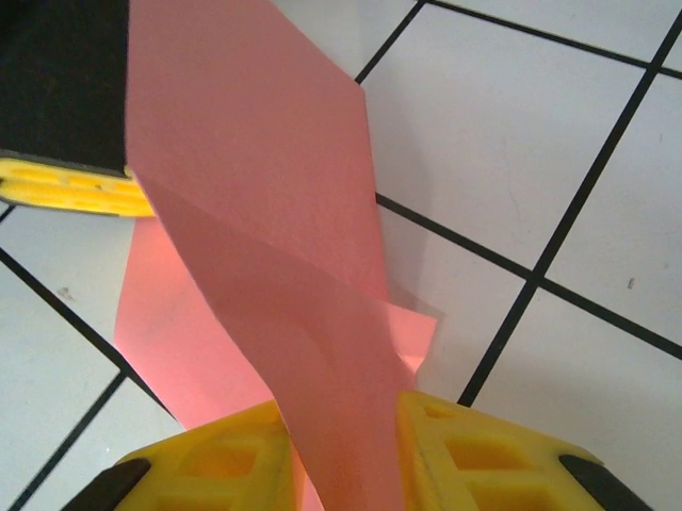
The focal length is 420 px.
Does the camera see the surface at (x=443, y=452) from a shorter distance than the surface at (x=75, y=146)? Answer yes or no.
Yes.
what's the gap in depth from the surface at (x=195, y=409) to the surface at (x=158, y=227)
It's 3.0 cm deeper.
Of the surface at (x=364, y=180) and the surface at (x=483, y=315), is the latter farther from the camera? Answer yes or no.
No.
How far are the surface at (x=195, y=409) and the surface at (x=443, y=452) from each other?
Somewhere around 9.9 cm.
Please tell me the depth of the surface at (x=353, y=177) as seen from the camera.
The surface at (x=353, y=177) sits about 15.1 cm away.
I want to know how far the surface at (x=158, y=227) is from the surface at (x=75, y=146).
It comes to 7.3 cm.
